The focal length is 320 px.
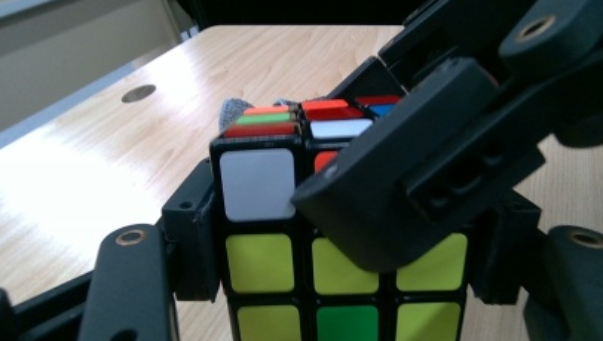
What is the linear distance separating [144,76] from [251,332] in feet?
1.66

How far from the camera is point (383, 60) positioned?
12.3 centimetres

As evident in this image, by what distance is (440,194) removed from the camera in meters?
0.06

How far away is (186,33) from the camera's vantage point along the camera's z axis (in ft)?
5.91

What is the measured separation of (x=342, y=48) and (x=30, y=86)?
4.589ft

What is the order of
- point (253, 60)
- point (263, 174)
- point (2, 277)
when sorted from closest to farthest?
1. point (263, 174)
2. point (2, 277)
3. point (253, 60)

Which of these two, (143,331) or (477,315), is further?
(477,315)

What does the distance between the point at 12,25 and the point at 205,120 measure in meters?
1.34

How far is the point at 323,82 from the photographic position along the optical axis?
0.37m

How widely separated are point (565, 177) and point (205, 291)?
24.2 centimetres

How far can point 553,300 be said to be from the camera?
6.4 centimetres

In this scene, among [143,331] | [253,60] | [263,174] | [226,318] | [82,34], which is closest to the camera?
[143,331]

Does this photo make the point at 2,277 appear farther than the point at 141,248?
Yes

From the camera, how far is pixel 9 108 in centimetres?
121.2

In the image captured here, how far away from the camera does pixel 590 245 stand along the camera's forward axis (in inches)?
2.54

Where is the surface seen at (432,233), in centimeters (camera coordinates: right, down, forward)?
(2.4, 1.2, 5.9)

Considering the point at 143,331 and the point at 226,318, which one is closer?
the point at 143,331

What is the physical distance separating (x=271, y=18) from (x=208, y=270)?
137.5 cm

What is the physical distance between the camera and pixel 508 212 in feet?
0.23

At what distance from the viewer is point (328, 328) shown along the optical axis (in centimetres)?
8.0

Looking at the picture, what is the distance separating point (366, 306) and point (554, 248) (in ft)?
0.14

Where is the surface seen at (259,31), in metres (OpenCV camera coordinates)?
(-0.072, -0.238, 0.549)

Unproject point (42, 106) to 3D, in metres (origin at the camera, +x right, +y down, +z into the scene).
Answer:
(-1.059, -0.264, 1.299)
